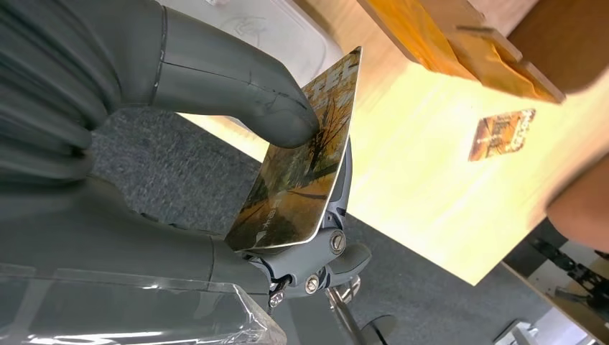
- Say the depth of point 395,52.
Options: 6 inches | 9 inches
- 9 inches
